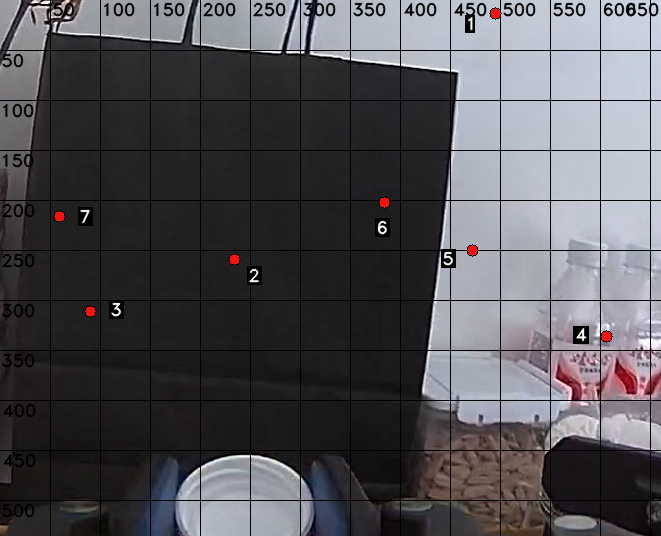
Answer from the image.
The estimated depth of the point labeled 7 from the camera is 16.6 inches.
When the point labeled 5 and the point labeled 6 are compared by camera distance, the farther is the point labeled 5.
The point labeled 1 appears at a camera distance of 22.3 inches.
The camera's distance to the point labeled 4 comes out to 22.6 inches.
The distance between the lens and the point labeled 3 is 17.1 inches.
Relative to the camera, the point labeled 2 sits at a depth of 17.6 inches.
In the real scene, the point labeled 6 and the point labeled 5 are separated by 6.5 inches, point to point.
